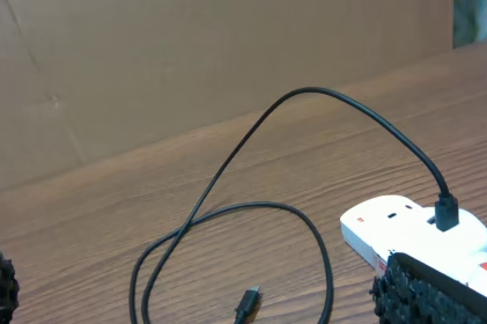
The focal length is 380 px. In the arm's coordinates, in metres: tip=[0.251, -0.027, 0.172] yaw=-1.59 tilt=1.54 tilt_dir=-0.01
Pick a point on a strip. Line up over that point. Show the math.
Strip: pixel (414, 232)
Going straight down, the gripper lands: below the picture
Offset right in the picture ≈ 0.111 m
Offset up in the picture ≈ 0.130 m
Picture right, in the arm's axes = (cos(yaw), sin(yaw)) = (cos(-1.59), sin(-1.59)) = (-0.019, -1.000)
Picture up, in the arm's axes = (-sin(yaw), cos(yaw)) = (1.000, -0.019)
Move = offset right · picture right + offset up · picture up = 0.111 · (-0.019, -1.000) + 0.130 · (1.000, -0.019) = (0.128, -0.113) m
Target = tip + move = (0.251, -0.027) + (0.128, -0.113) = (0.379, -0.140) m
Length of the move = √(0.128² + (-0.113)²) = 0.171 m
Lined up before the move (within 0.02 m)? 0.171 ≥ 0.02, so no
